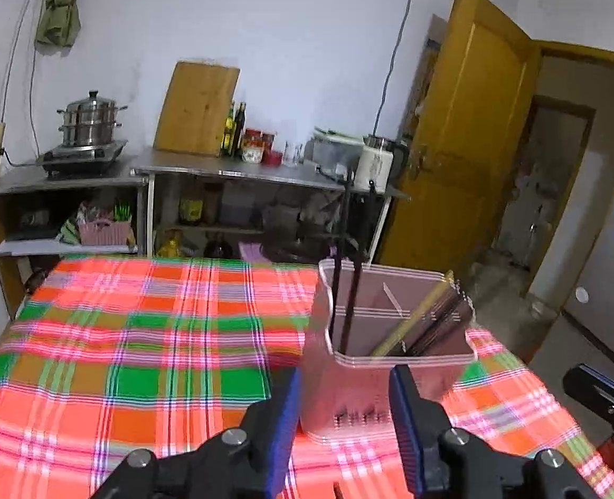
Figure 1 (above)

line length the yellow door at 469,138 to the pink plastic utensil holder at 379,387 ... 1.68 m
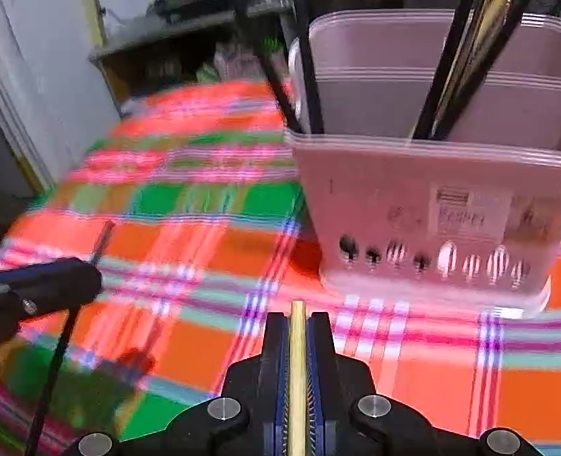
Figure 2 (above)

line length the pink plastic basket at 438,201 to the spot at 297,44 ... 0.11 m
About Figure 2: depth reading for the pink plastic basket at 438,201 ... 0.18 m
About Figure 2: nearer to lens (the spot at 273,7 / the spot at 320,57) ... the spot at 320,57
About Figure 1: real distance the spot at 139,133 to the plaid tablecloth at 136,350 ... 1.38 m
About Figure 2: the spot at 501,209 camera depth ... 0.17 m
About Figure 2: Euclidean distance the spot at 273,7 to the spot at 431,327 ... 1.09 m
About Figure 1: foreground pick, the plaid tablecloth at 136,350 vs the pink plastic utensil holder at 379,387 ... the pink plastic utensil holder
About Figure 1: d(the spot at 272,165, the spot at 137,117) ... 0.71 m
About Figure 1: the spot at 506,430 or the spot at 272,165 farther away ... the spot at 272,165
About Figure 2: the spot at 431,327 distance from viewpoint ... 0.22 m
